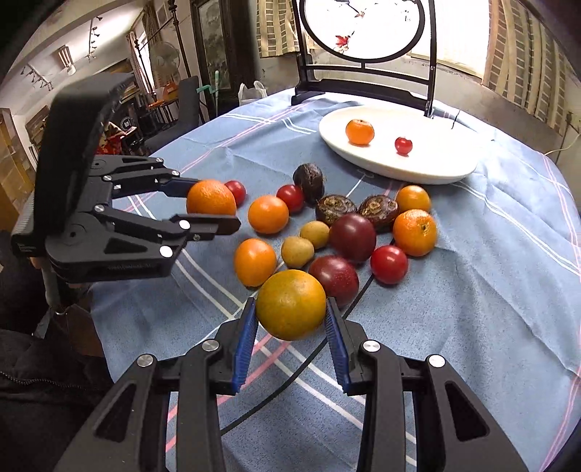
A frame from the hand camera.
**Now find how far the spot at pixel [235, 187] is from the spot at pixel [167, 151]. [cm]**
Around 31 centimetres.

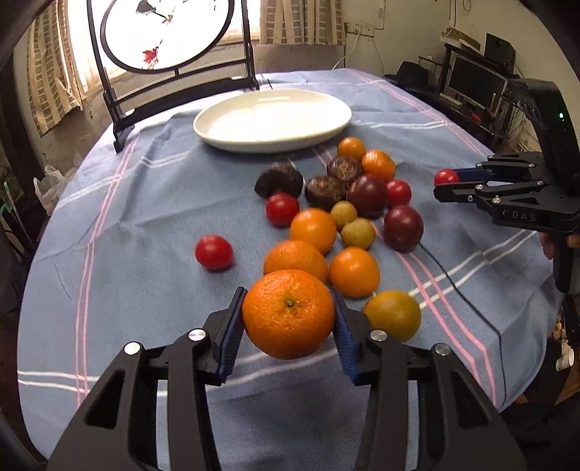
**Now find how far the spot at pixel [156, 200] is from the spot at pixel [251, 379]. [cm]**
Around 22 centimetres.

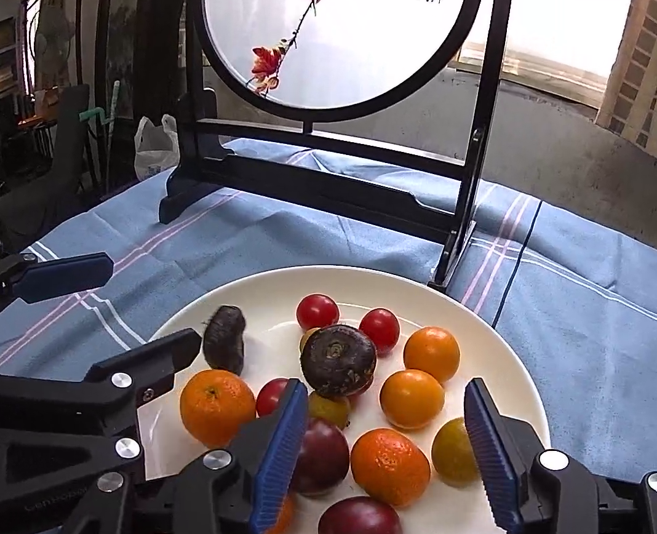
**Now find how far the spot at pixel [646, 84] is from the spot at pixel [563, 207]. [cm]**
Around 42 centimetres.

